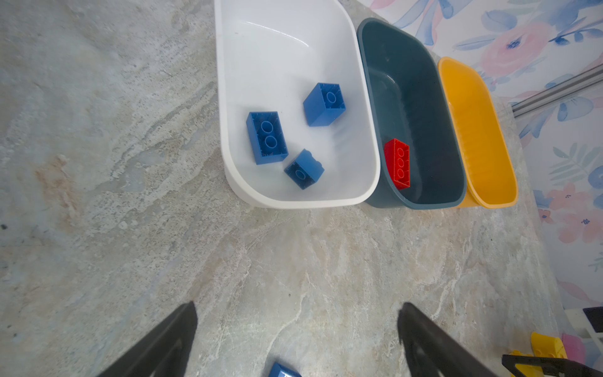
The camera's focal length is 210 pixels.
Suppose the left side of the image were blacked out. Would the red lego at column 396, row 153 be hidden?
=> No.
In top-left-origin pixel coordinates, is the y of the blue brick at column 304, row 170 minus the y of the blue lego at column 323, row 104 negative or positive?
=> Positive.
Suppose the picture is shown in a mirror. Does the red lego at column 396, row 153 then appear on the right?
=> No.
